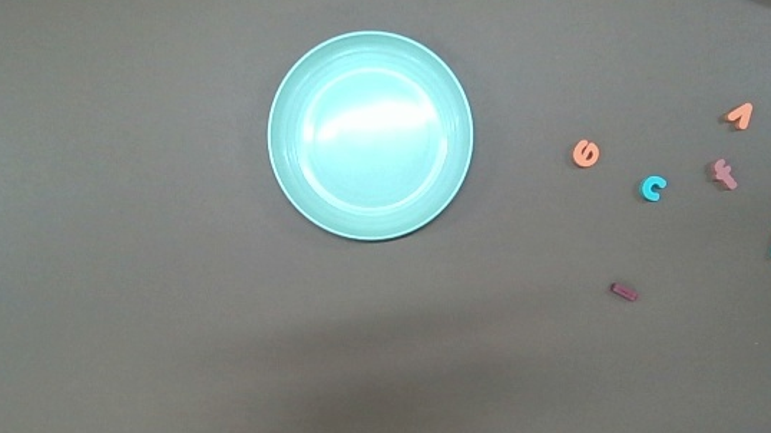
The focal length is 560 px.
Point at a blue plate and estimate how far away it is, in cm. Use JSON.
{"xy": [370, 129], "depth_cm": 54.9}
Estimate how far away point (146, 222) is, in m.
0.569
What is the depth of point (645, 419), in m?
0.594
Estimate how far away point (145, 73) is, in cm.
55.1
